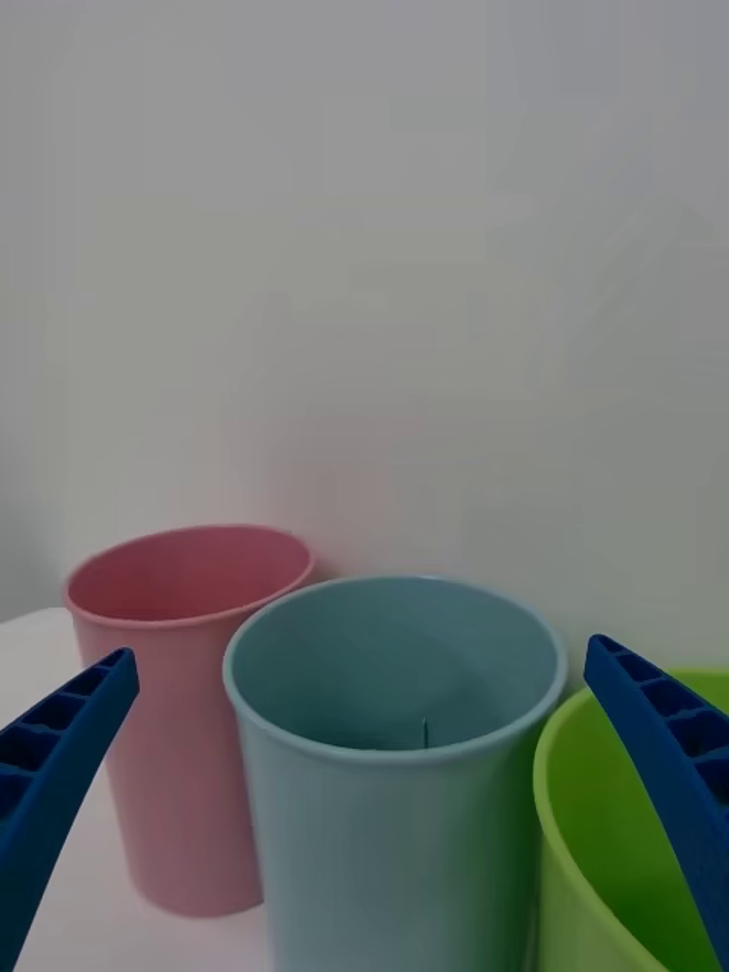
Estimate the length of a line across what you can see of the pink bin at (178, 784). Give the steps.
True span ≈ 25.7 cm
Opposite edges: (139, 888), (197, 527)
Span in pixels = √((197 - 139)² + (888 - 527)²) = 366 px
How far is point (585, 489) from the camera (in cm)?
30.5
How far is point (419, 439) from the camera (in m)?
0.367
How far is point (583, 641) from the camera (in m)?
0.327
